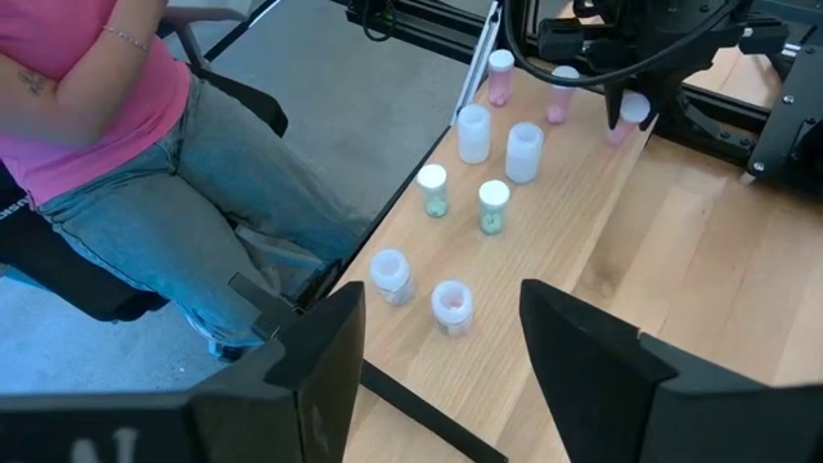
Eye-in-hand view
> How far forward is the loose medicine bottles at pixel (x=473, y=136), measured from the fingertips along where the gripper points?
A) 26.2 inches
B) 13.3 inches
B
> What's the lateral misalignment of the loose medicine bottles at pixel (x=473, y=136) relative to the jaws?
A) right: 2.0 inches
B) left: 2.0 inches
A
